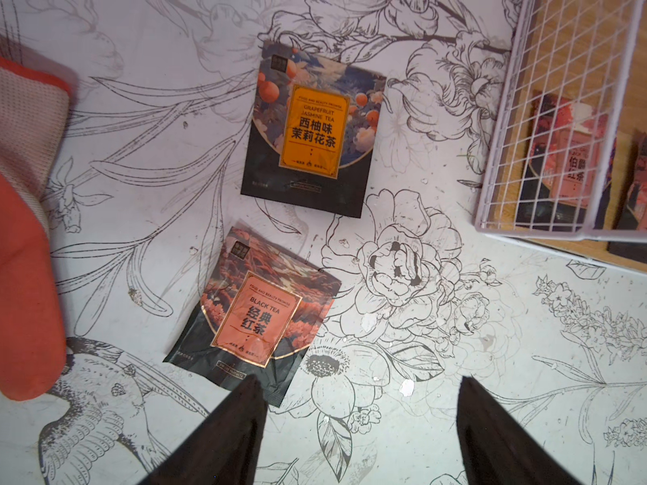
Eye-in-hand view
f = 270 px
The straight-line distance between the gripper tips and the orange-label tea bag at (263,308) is 9.9 cm.
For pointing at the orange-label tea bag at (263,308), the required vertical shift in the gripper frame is down.
